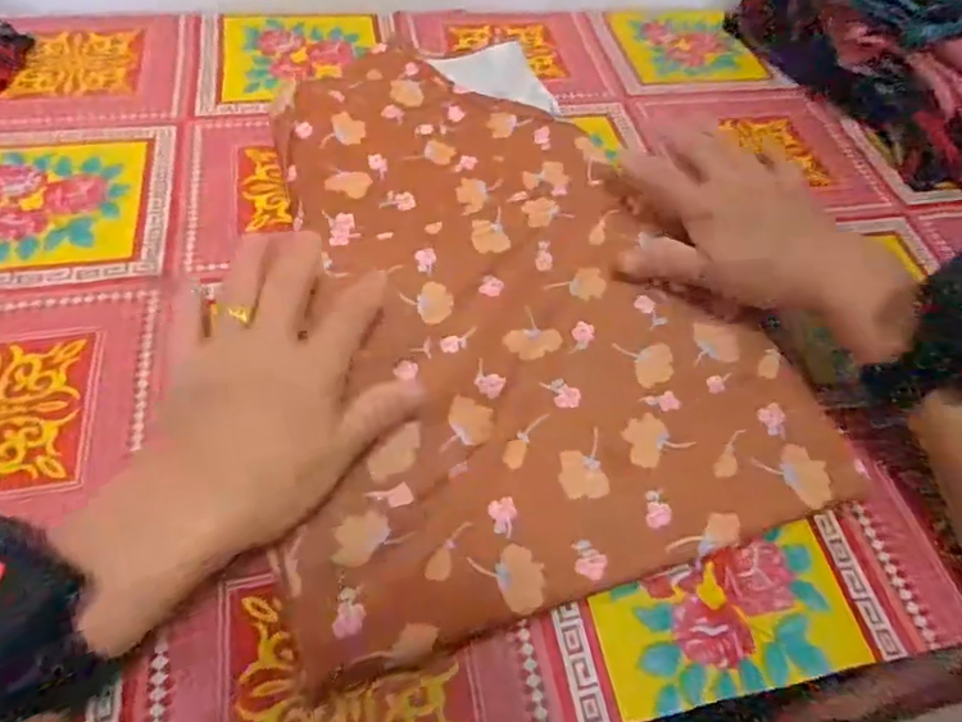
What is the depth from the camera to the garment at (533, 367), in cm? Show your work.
Opposite edges: (403, 48), (403, 667)
Real size across the line of sight ≈ 36.7 cm
Size in pixels = 667 − 48 = 619 px
Focal length ≈ 720 px
Distance = focal length × real size ÷ size in pixels = 720 × 36.7 ÷ 619 = 42.7 cm
